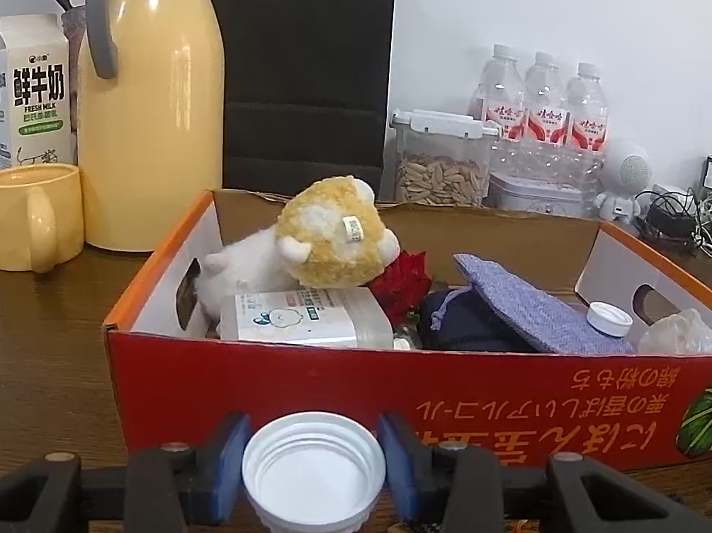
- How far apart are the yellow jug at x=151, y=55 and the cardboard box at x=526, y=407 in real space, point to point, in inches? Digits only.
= 15.0
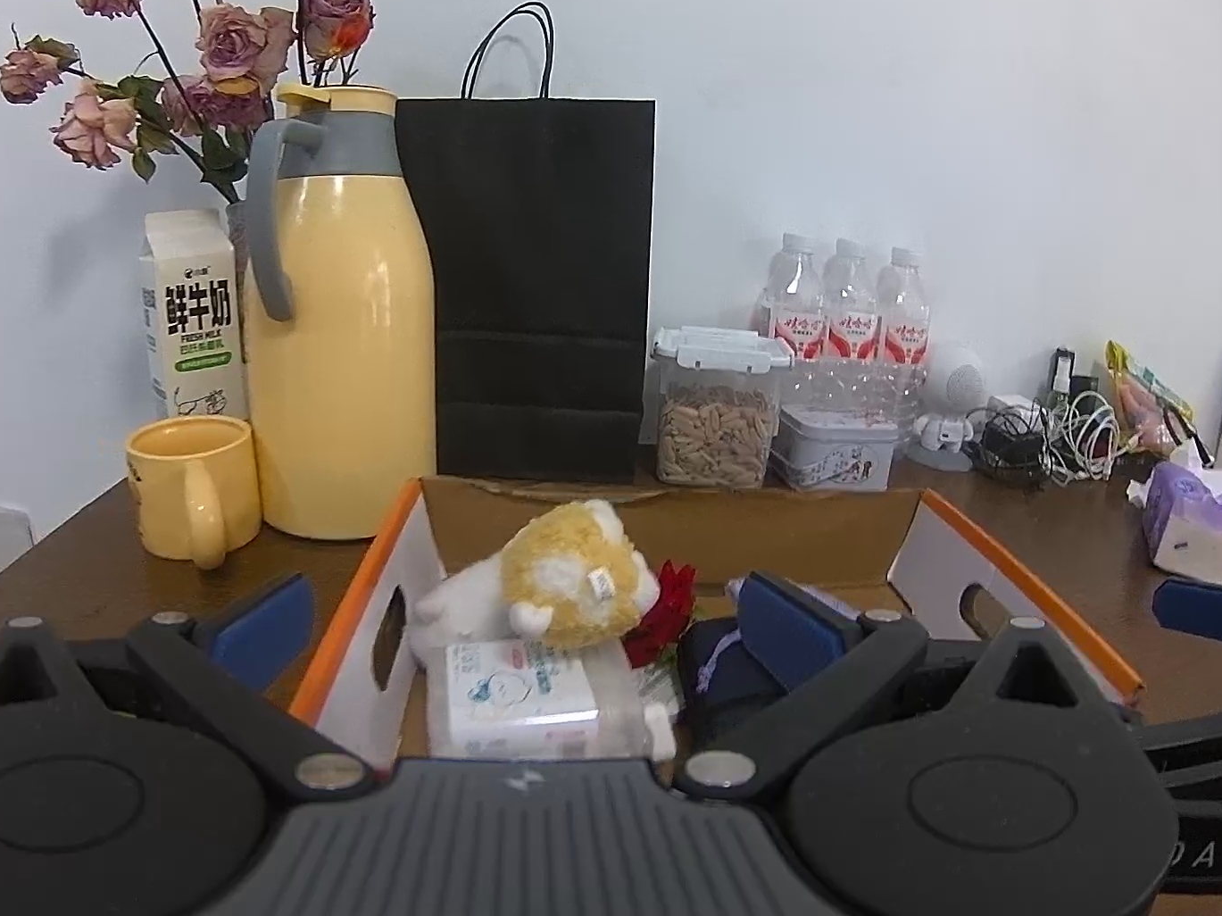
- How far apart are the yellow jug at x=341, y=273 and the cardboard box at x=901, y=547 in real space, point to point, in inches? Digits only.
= 16.2
